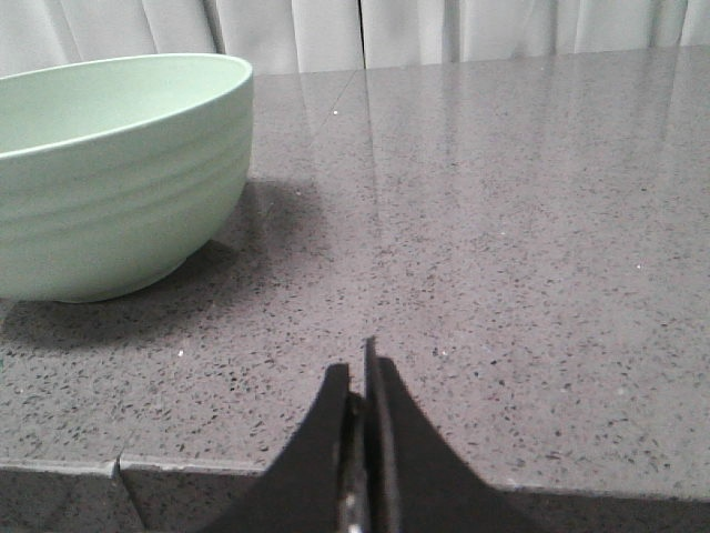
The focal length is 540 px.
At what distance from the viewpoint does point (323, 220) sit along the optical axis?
34.6 cm

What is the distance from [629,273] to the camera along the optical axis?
26.5 cm

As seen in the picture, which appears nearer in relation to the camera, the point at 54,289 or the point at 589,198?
the point at 54,289

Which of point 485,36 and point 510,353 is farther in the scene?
point 485,36

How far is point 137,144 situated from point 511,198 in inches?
9.03

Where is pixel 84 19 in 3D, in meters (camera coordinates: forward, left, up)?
(0.750, 0.363, 0.318)

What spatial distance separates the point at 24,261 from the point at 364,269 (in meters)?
0.154

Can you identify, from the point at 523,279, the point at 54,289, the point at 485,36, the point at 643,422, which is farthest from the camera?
the point at 485,36

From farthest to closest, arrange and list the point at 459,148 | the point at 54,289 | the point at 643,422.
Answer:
the point at 459,148
the point at 54,289
the point at 643,422

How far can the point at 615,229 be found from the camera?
11.94 inches

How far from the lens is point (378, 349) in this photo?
0.233m

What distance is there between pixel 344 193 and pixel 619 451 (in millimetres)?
244

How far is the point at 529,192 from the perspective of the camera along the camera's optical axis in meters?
0.352

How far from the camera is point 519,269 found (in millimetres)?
276

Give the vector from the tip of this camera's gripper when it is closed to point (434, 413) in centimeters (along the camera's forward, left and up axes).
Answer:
(8.4, -2.7, -2.6)

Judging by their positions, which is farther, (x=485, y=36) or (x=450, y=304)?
(x=485, y=36)

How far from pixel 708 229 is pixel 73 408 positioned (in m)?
0.319

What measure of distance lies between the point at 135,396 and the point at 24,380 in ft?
0.182

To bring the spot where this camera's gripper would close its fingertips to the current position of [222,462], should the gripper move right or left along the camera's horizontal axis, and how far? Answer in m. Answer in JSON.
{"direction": "left", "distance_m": 0.048}

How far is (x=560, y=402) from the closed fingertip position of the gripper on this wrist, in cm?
11.3

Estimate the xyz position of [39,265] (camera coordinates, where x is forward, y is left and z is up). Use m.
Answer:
(0.228, 0.129, -0.005)

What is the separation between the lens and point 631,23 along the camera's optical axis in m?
0.661

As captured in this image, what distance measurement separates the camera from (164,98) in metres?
0.363

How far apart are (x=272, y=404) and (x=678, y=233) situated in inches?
9.07

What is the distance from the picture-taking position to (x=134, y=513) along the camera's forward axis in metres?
0.198

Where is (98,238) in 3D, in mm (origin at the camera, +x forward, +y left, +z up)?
(227, 105, 6)

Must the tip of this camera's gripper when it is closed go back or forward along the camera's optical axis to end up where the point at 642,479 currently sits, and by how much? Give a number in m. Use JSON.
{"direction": "forward", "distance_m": 0.054}
